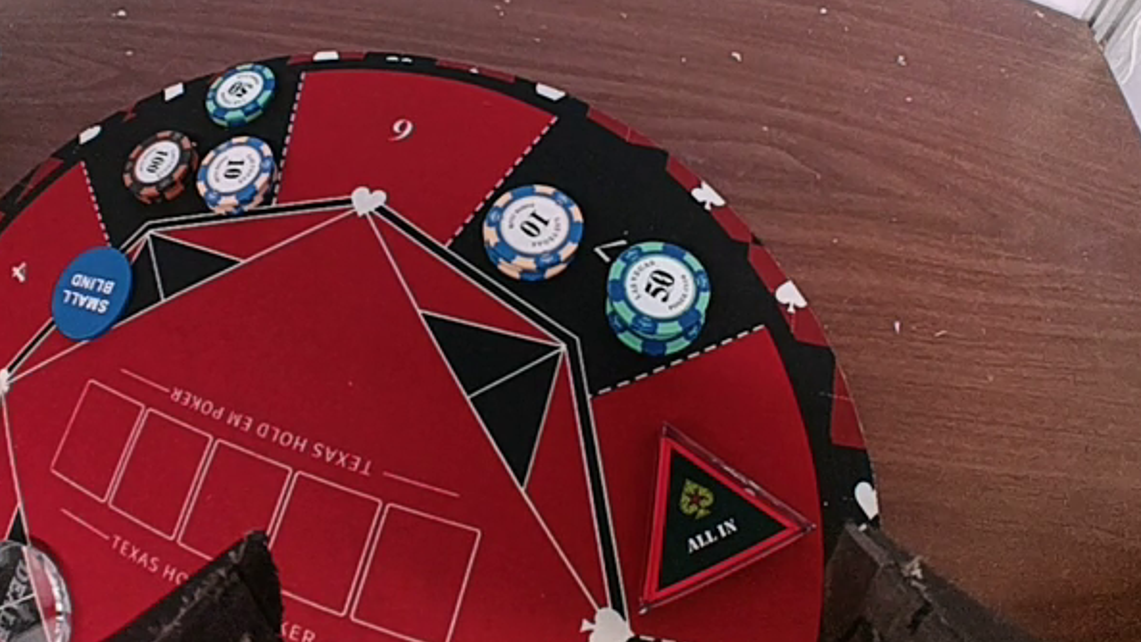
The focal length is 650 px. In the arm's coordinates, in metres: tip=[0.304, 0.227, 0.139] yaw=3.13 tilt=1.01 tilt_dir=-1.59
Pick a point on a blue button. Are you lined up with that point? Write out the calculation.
Blue button: at (93, 287)
Where the gripper would land if lowered vertically: (558, 604)
Error right in the picture ≈ -0.215 m
Error up in the picture ≈ 0.118 m
Picture right, in the arm's axes = (cos(yaw), sin(yaw)) = (cos(3.13), sin(3.13)) = (-1.000, 0.012)
Picture up, in the arm's axes = (-sin(yaw), cos(yaw)) = (-0.012, -1.000)
Move = error right · picture right + error up · picture up = -0.215 · (-1.000, 0.012) + 0.118 · (-0.012, -1.000) = (0.214, -0.121) m
Goal = tip + move = (0.304, 0.227) + (0.214, -0.121) = (0.518, 0.106) m
Distance to move = √(0.214² + (-0.121)²) = 0.246 m
Lined up (within 0.02 m)? 0.246 ≥ 0.02, so no
